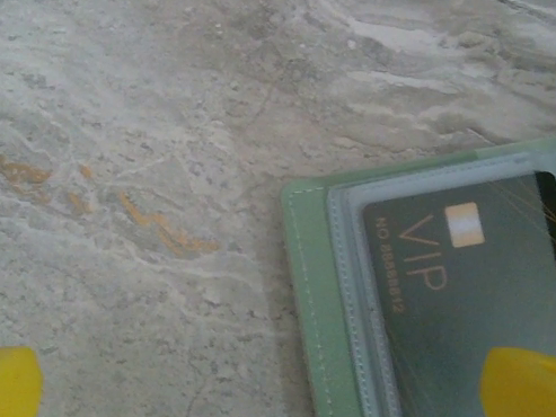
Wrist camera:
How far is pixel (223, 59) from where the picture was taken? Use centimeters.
13.3 cm
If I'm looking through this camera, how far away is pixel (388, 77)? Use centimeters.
13.5 cm
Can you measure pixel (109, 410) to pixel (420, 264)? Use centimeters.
9.4 cm
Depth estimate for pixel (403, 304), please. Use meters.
0.117 m
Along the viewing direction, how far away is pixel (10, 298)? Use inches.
4.9 in
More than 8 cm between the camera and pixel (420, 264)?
Yes
